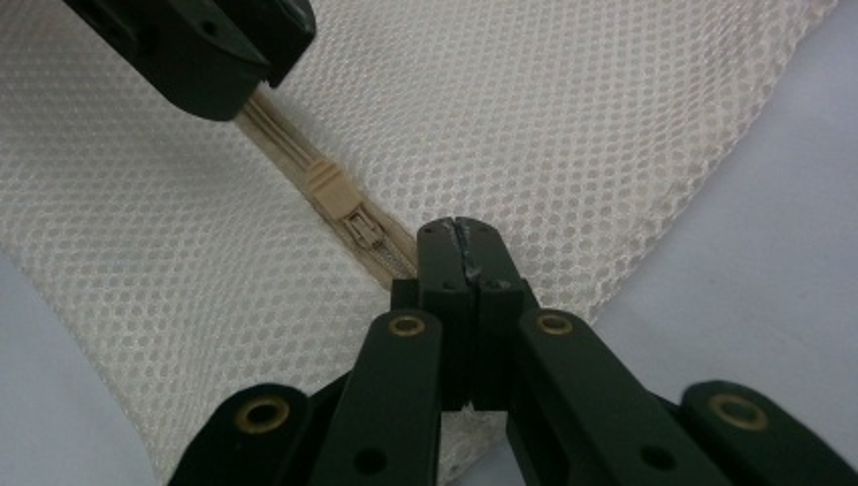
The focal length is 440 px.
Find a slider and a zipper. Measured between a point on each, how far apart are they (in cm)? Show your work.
Slider: pixel (330, 187), depth ≈ 10.6 cm
Zipper: pixel (375, 237), depth ≈ 10.0 cm
Gap in the image plane ≈ 1.7 cm
Depth gap = 10.6 − 10.0 = 0.6 cm
Straight-line distance = √(gap in the image plane² + depth gap²) = √(1.7² + 0.6²) = 1.8 cm
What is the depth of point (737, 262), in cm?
10.4
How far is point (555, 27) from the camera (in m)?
0.141
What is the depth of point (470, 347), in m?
0.077
